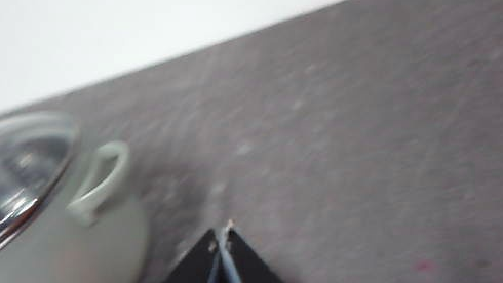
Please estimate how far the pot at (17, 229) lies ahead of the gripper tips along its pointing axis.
0.154 m

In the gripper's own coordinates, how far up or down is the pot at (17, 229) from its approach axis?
down by 0.087 m

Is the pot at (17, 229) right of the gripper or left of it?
left

